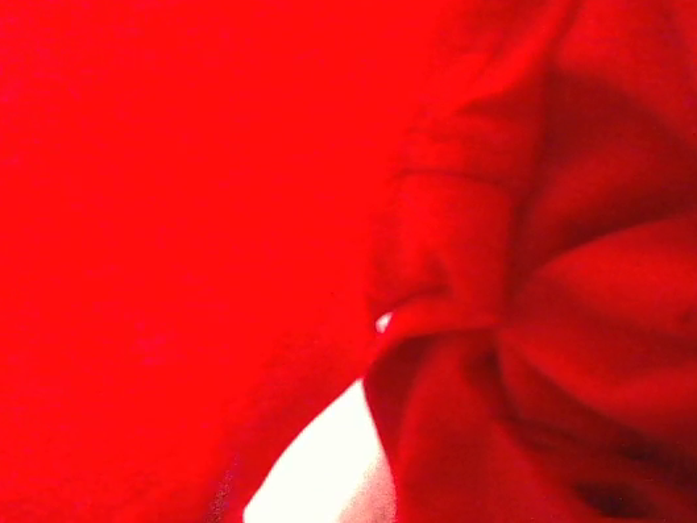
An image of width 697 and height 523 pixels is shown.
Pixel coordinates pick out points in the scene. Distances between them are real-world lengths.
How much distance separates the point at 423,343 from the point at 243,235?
5.2 centimetres

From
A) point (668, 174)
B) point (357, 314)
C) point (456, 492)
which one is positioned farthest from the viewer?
point (357, 314)

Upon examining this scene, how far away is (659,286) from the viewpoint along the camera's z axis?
70 millimetres

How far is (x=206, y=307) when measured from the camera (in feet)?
0.415

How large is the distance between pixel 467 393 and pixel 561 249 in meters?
0.031

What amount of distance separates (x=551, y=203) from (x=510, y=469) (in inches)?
1.75

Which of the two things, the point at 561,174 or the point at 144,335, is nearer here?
the point at 561,174

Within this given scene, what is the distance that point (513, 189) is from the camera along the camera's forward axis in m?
0.092

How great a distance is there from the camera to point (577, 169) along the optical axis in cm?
8.4

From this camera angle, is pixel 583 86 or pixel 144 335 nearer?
pixel 583 86

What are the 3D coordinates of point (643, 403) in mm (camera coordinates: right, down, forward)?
(40, 19, 70)

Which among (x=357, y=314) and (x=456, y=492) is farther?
(x=357, y=314)

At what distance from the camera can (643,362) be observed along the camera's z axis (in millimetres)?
73

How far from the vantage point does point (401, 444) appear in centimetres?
10.1

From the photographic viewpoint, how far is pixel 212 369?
0.124 metres

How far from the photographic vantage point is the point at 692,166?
7.2cm

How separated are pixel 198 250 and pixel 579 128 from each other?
3.52 inches

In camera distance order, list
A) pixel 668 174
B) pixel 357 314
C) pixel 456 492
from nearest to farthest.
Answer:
pixel 668 174 < pixel 456 492 < pixel 357 314

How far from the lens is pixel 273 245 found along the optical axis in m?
0.123

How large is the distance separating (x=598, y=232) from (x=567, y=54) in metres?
0.029

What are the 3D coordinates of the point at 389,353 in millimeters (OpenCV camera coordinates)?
(8, 18, 104)

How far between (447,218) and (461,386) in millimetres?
31

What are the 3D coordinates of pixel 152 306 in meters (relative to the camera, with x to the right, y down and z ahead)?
(-0.049, 0.011, 0.130)
